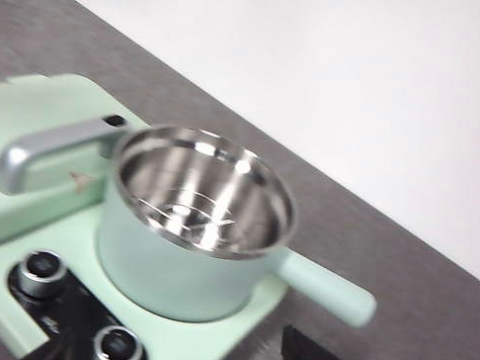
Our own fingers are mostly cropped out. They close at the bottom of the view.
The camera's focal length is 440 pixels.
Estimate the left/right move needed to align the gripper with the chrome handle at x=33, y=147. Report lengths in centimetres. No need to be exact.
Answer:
11 cm left.
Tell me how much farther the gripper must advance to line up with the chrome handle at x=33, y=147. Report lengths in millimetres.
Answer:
About 246 mm.
